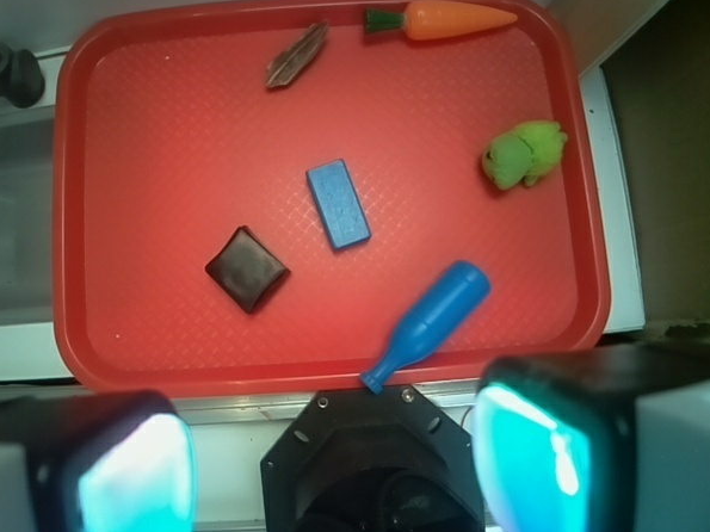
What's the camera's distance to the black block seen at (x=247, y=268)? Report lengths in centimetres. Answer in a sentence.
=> The distance from the camera to the black block seen at (x=247, y=268) is 30.9 cm.
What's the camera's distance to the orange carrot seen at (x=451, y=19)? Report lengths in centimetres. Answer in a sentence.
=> The distance from the camera to the orange carrot seen at (x=451, y=19) is 33.5 cm.
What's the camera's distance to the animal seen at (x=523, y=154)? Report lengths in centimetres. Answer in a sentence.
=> The distance from the camera to the animal seen at (x=523, y=154) is 32.1 cm.
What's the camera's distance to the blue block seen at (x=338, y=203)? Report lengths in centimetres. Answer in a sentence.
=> The distance from the camera to the blue block seen at (x=338, y=203) is 32.3 cm.
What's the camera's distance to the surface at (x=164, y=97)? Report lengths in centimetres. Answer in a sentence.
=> The distance from the camera to the surface at (x=164, y=97) is 33.5 cm.
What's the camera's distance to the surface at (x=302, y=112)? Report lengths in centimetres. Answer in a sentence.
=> The distance from the camera to the surface at (x=302, y=112) is 34.0 cm.
